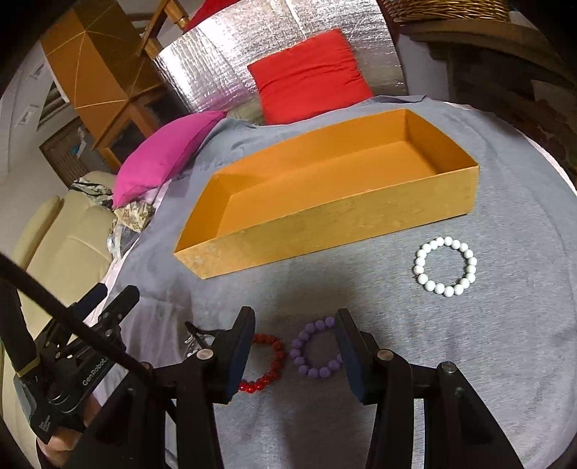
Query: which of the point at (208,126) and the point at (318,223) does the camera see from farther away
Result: the point at (208,126)
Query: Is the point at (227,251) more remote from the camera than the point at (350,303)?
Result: yes
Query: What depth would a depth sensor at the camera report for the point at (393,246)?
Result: ~0.210 meters
